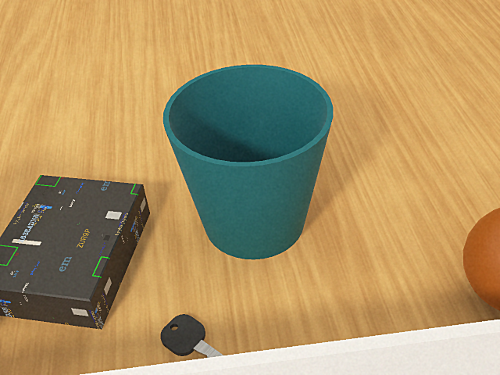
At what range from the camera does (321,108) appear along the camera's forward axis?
1.000 ft

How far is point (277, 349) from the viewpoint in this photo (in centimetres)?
20.5

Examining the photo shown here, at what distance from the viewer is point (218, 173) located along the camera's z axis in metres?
0.271

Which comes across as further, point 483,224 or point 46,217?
point 46,217

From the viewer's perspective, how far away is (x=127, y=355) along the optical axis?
0.290 m

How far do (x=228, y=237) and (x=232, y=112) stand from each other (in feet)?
0.249

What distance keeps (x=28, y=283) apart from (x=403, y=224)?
0.215m

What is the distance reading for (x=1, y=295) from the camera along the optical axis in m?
0.295

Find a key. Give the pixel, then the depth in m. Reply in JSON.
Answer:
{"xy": [187, 337], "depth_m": 0.292}

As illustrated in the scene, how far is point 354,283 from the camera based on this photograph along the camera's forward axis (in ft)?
1.036

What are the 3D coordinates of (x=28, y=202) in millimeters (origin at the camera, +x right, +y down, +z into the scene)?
(-130, 9, 336)

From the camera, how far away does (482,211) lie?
0.351m

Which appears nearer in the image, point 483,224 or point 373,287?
point 483,224

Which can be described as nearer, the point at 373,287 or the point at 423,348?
the point at 423,348

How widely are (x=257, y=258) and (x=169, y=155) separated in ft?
0.377

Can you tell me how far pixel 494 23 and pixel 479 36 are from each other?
0.029 meters

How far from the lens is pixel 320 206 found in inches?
14.17

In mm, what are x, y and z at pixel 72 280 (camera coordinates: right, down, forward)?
(-91, 48, 292)
